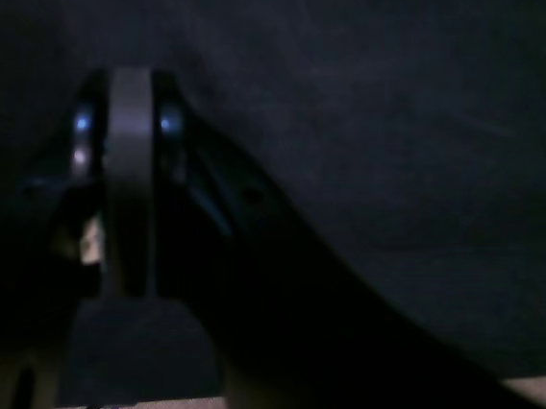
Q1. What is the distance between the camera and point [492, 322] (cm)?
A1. 22.3 centimeters

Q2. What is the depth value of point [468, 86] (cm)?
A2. 19.8 centimeters

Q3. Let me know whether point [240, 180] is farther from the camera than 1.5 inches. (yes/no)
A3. Yes

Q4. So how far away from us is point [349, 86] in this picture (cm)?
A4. 19.1 centimeters

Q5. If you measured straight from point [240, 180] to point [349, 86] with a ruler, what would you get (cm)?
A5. 11.8 centimeters

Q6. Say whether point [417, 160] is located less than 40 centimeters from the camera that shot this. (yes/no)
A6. Yes

